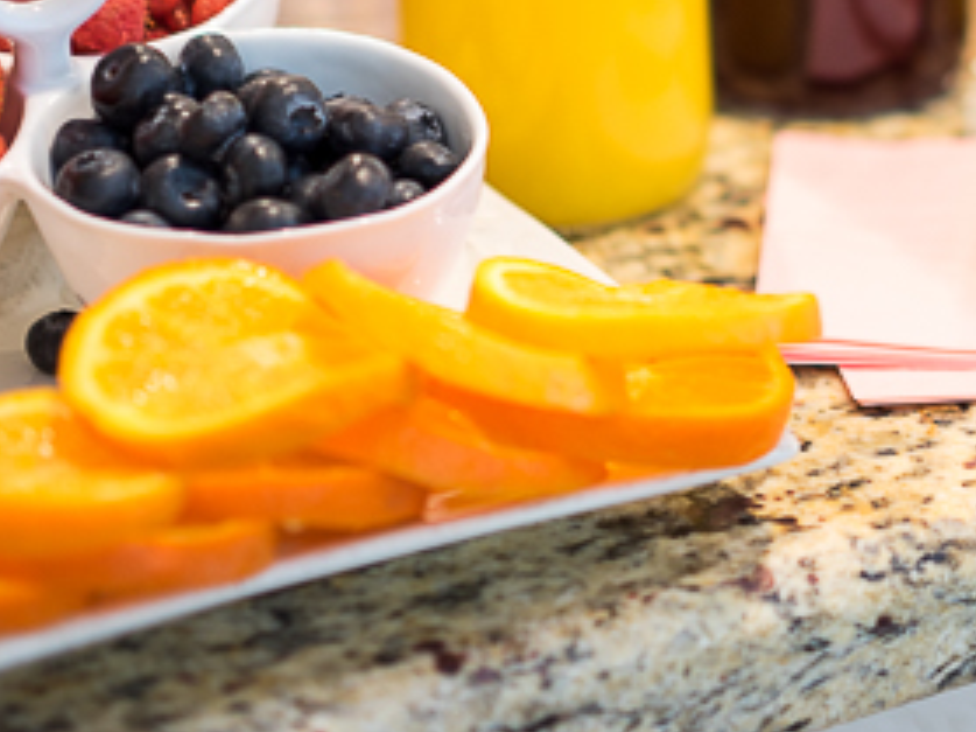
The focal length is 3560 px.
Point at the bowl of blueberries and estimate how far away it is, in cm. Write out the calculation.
Pixel: (260, 159)
Endpoints: (29, 166), (484, 155)
Size in the image = sqrt((484 - 29)^2 + (166 - 155)^2) = 455 px
True size ≈ 10.8 cm
Depth = focal length * true size / size in the image = 3560 * 10.8 / 455 = 84.5 cm
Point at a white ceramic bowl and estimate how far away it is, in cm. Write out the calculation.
Pixel: (295, 250)
Endpoints: (33, 218), (484, 148)
Size in the image = sqrt((484 - 33)^2 + (218 - 148)^2) = 456 px
True size ≈ 10.8 cm
Depth = focal length * true size / size in the image = 3560 * 10.8 / 456 = 84.3 cm
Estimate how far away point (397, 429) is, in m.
0.802
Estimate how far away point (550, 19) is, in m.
0.959
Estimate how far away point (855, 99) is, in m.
1.058
